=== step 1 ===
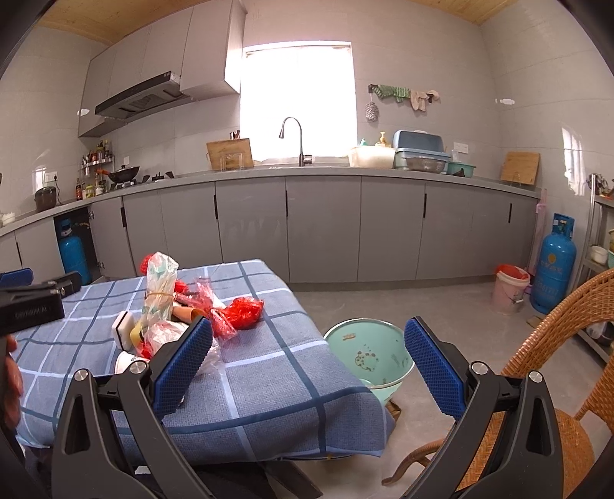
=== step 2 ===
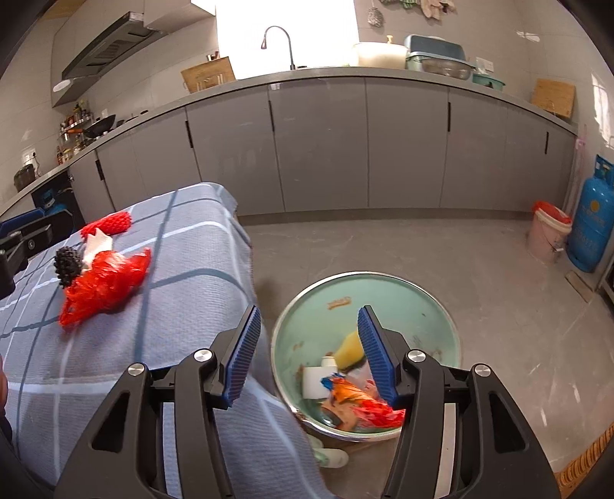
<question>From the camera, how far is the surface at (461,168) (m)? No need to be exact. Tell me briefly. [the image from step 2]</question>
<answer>It's 1.0 meters away.</answer>
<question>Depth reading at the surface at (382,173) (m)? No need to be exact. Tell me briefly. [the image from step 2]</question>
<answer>The depth is 1.1 meters.</answer>
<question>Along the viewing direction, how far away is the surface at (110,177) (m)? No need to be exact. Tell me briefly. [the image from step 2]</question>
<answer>Its depth is about 1.1 meters.</answer>
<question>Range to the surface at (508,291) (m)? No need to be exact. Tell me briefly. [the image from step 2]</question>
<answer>About 0.7 meters.</answer>
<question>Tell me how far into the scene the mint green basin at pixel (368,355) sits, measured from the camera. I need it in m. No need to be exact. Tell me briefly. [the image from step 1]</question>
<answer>About 0.6 meters from the camera.</answer>
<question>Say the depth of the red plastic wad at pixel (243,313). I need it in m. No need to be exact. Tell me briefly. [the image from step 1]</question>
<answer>Somewhere near 0.4 meters.</answer>
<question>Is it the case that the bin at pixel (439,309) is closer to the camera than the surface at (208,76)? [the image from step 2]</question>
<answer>Yes</answer>
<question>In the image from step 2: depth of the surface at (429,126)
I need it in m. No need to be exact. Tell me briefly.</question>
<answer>Close to 0.9 meters.</answer>
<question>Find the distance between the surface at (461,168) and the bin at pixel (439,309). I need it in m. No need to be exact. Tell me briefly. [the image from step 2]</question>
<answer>It comes to 1.1 meters.</answer>
